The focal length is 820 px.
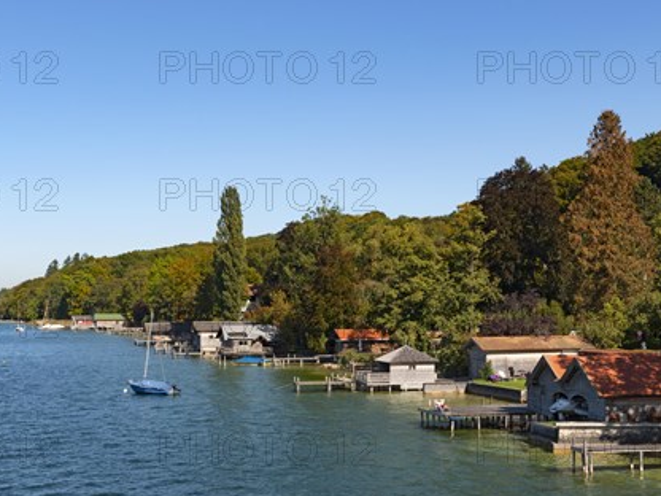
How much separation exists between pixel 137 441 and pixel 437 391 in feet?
104

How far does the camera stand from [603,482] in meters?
41.0

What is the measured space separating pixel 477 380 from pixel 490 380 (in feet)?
5.10

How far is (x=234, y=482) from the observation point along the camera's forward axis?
41803mm

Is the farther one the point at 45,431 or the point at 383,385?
the point at 383,385

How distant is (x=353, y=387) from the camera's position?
3136 inches

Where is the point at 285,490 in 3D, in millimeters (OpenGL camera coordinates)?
(-2218, -11838, -40135)

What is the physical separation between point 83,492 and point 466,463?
67.0ft

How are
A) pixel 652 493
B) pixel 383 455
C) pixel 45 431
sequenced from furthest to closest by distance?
1. pixel 45 431
2. pixel 383 455
3. pixel 652 493

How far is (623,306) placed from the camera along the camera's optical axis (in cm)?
7869

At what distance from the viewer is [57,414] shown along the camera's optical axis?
65992 mm

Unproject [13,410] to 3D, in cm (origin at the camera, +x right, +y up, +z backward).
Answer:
(-2650, -1362, -6816)

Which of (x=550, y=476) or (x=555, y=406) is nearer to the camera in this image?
(x=550, y=476)

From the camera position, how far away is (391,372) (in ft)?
253

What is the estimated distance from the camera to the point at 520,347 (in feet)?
249

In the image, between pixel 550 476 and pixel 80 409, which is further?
pixel 80 409

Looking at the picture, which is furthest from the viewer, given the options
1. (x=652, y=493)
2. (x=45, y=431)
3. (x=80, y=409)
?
(x=80, y=409)

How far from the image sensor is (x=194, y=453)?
1941 inches

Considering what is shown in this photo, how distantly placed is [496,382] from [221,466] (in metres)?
34.7

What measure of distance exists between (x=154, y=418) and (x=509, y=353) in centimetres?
3267

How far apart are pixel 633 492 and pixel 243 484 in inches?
741

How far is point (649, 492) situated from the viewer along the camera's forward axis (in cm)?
3906

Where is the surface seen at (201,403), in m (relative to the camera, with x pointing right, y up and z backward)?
(-11.46, -13.71, -72.45)
